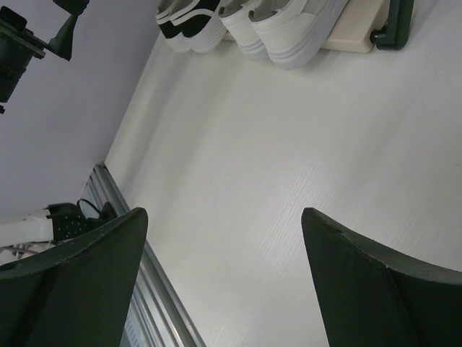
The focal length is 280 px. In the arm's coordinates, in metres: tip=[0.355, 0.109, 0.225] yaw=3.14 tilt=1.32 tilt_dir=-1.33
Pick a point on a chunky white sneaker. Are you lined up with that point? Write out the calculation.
Chunky white sneaker: at (292, 28)
Where the gripper would land if it went straight down: (361, 245)
Offset right in the image ≈ -0.010 m
Offset up in the image ≈ 0.236 m
Image right, in the arm's axes = (cos(yaw), sin(yaw)) = (cos(3.14), sin(3.14)) = (-1.000, 0.002)
Image up, in the arm's axes = (-sin(yaw), cos(yaw)) = (-0.002, -1.000)
Move = offset right · image right + offset up · image up = -0.010 · (-1.000, 0.002) + 0.236 · (-0.002, -1.000) = (0.010, -0.236) m
New position = tip + move = (0.355, 0.109) + (0.010, -0.236) = (0.365, -0.127) m
Length of the move = √(0.010² + (-0.236)²) = 0.236 m
Lined up (within 0.02 m)? 0.236 ≥ 0.02, so no
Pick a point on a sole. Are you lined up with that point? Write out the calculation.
Sole: at (299, 54)
Where the gripper would land if it went straight down: (361, 245)
Offset right in the image ≈ -0.020 m
Offset up in the image ≈ 0.226 m
Image right, in the arm's axes = (cos(yaw), sin(yaw)) = (cos(3.14), sin(3.14)) = (-1.000, 0.002)
Image up, in the arm's axes = (-sin(yaw), cos(yaw)) = (-0.002, -1.000)
Move = offset right · image right + offset up · image up = -0.020 · (-1.000, 0.002) + 0.226 · (-0.002, -1.000) = (0.020, -0.226) m
New position = tip + move = (0.355, 0.109) + (0.020, -0.226) = (0.375, -0.117) m
Length of the move = √(0.020² + (-0.226)²) = 0.227 m
Lined up (within 0.02 m)? 0.227 ≥ 0.02, so no
